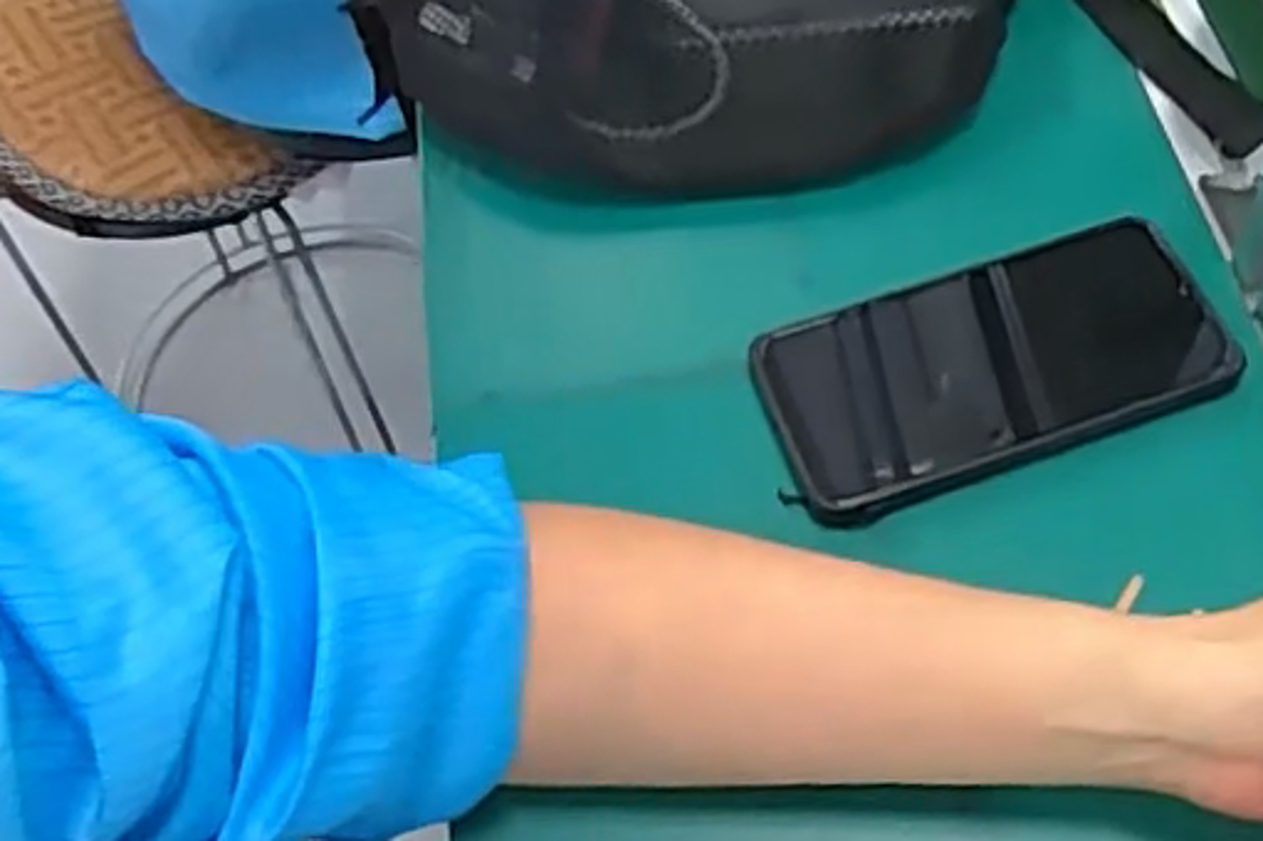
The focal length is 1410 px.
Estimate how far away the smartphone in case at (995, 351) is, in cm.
48.8
